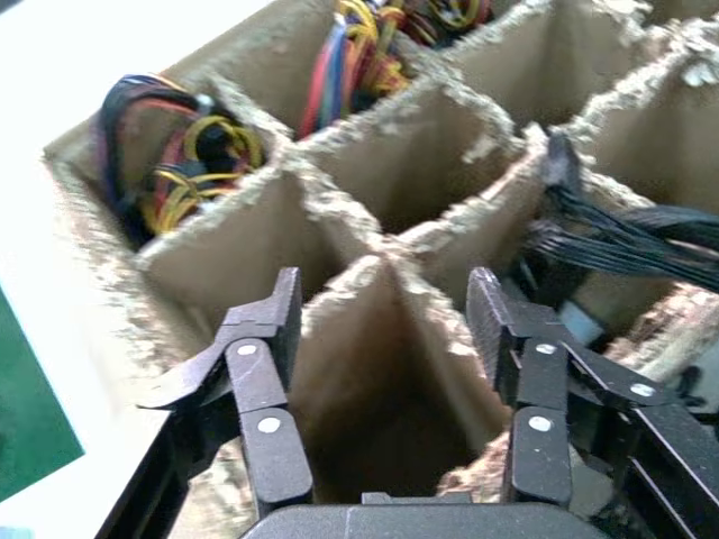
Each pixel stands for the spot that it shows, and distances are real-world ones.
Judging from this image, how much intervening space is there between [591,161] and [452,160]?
0.088 meters

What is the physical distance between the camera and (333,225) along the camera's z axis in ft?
0.795

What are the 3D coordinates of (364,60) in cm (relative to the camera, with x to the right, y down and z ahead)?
(0.2, -11.1, 26.1)

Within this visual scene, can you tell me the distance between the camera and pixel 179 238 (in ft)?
0.748

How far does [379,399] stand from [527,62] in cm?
23.4

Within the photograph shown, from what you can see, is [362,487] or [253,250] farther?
[362,487]

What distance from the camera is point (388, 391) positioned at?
33.1 cm

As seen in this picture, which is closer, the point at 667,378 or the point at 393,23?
the point at 667,378

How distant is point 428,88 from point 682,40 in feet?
0.406

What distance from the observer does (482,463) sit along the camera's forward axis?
161mm

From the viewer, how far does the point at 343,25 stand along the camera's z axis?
0.824 feet

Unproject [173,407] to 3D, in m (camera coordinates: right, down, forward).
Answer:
(-0.037, 0.028, 0.097)

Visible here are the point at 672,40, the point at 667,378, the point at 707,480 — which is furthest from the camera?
the point at 672,40

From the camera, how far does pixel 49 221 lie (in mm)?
220

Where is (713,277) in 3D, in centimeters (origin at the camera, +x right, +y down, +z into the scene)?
(11.6, 0.3, 16.0)

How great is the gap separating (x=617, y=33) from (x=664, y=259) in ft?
0.527

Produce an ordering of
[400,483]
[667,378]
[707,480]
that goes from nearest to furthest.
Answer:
[707,480], [667,378], [400,483]

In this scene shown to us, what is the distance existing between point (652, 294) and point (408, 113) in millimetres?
163

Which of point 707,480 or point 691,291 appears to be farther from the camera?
point 691,291

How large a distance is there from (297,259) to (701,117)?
22.8cm

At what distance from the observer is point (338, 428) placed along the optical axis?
12.58 inches

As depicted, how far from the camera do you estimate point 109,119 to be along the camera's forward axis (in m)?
0.239

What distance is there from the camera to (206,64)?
26.9 cm
